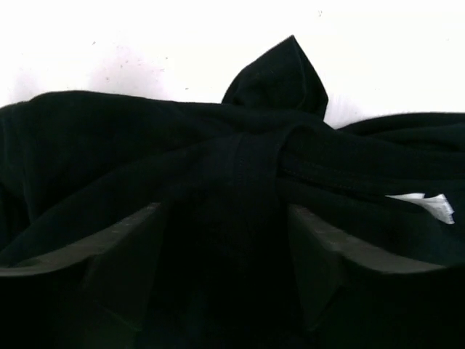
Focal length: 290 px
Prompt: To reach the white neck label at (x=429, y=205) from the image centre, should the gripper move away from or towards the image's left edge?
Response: away from

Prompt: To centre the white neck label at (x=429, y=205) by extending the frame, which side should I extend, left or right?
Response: right

